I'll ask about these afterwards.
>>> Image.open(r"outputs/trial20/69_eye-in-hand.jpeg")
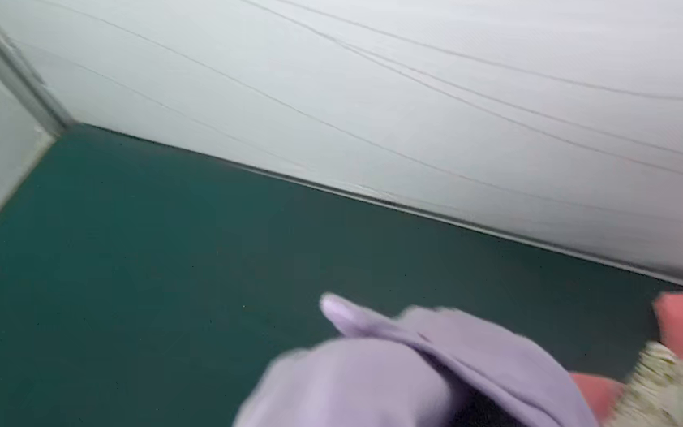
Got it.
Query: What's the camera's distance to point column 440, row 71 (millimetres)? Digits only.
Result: 435
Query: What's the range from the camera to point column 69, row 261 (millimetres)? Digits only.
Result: 654
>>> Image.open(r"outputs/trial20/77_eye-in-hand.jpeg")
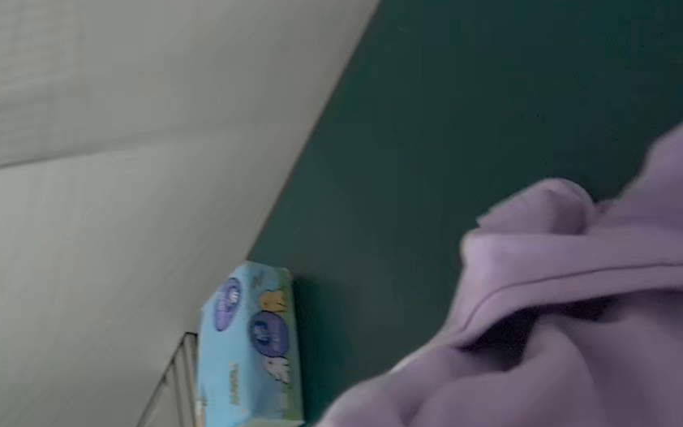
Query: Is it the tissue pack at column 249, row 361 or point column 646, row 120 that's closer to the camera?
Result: point column 646, row 120
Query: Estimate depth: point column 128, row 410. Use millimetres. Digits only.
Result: 740
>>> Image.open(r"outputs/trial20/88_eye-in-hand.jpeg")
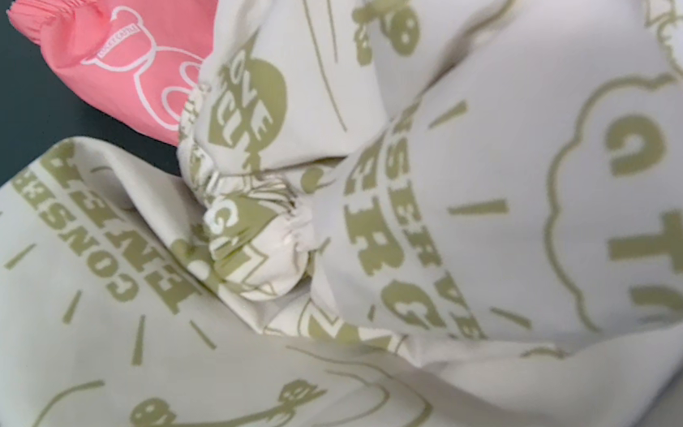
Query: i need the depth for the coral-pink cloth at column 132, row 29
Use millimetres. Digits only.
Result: 241
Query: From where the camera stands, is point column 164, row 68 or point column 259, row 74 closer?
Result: point column 259, row 74
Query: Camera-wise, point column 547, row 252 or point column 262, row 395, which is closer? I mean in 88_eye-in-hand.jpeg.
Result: point column 547, row 252
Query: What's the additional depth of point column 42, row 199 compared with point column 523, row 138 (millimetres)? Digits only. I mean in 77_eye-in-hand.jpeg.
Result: 208
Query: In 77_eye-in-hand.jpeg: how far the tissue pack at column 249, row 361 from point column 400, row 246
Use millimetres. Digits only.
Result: 155
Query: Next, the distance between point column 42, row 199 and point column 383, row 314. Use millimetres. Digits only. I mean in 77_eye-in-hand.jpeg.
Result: 375
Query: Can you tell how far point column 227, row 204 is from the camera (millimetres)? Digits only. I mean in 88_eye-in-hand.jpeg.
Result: 131
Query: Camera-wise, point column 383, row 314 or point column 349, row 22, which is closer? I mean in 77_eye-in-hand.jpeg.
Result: point column 383, row 314
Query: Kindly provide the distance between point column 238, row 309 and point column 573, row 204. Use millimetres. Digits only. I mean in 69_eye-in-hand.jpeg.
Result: 344
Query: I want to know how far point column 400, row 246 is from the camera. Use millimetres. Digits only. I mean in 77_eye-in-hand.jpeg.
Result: 423
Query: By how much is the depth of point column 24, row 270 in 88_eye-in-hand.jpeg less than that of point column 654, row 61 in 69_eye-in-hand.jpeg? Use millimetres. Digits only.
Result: 229
